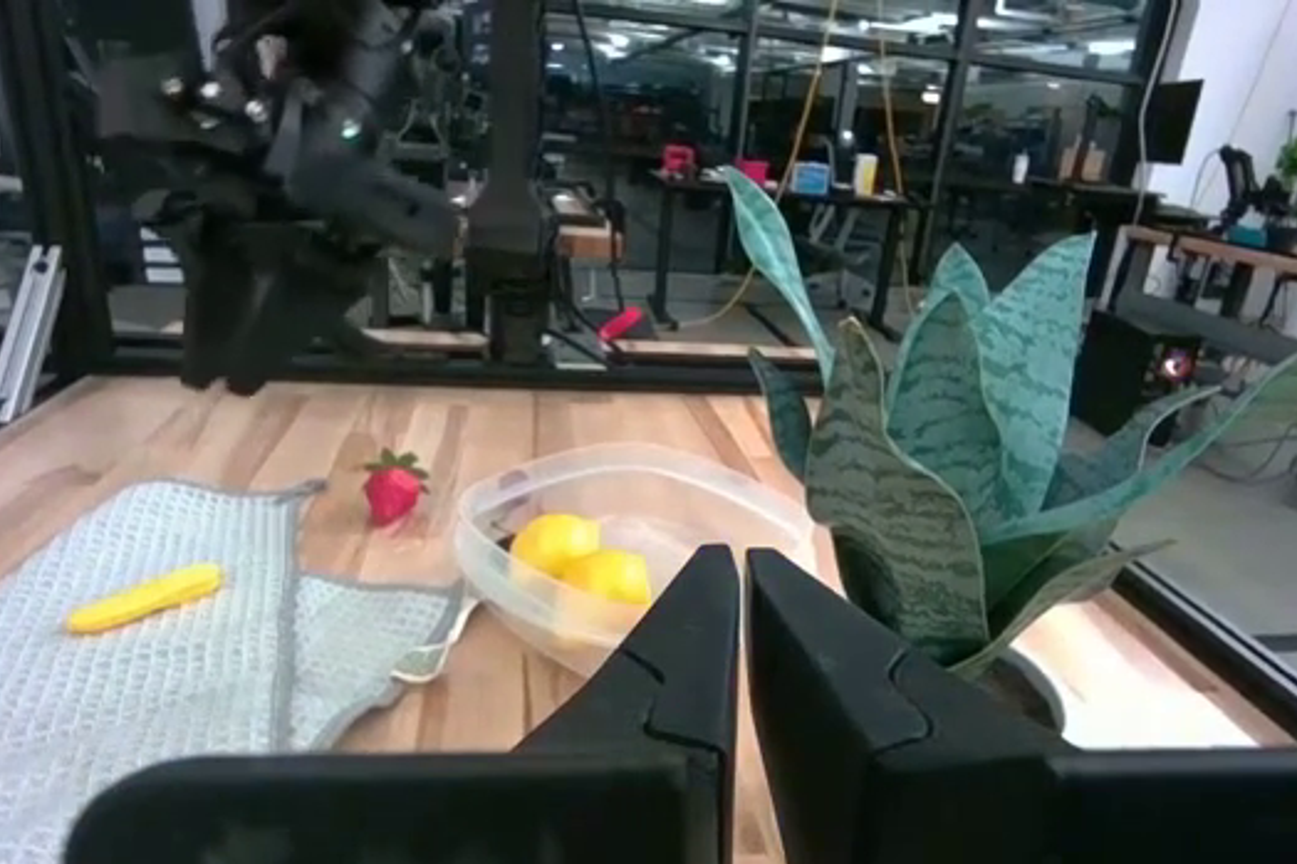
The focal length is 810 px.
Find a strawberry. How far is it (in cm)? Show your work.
Location: (397, 481)
Endpoints: (396, 454), (396, 521)
Size in pixels = 521 - 454 = 67 px
True size ≈ 4.2 cm
Depth = focal length × true size / size in pixels = 810 × 4.2 / 67 = 50.8 cm
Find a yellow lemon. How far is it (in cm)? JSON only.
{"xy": [555, 540], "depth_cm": 40.5}
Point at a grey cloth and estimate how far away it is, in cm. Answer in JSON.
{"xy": [38, 709], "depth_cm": 31.5}
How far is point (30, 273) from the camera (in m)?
0.618
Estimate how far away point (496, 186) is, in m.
0.662
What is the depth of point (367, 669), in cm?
36.1
